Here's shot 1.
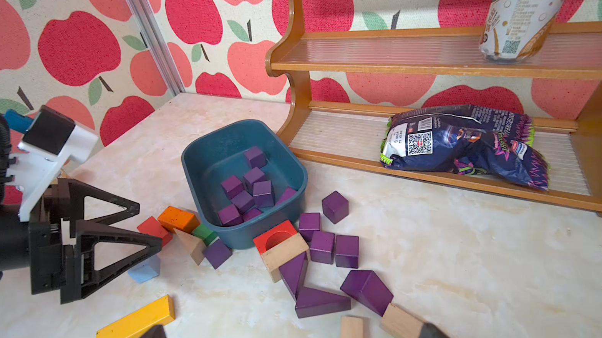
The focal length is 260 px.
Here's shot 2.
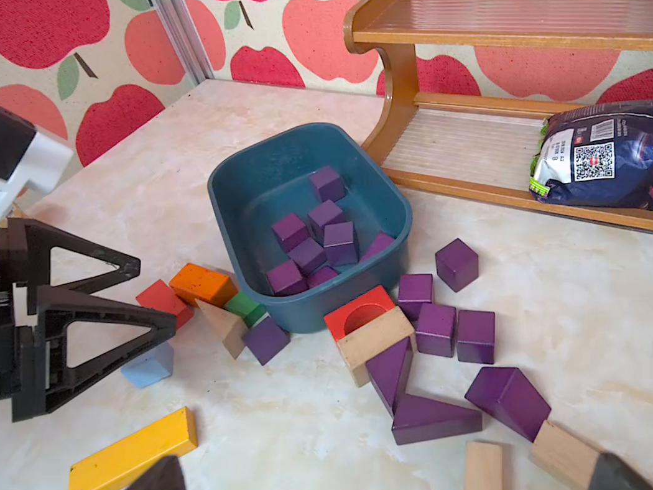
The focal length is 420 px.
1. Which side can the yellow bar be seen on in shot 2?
left
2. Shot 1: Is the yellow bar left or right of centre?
left
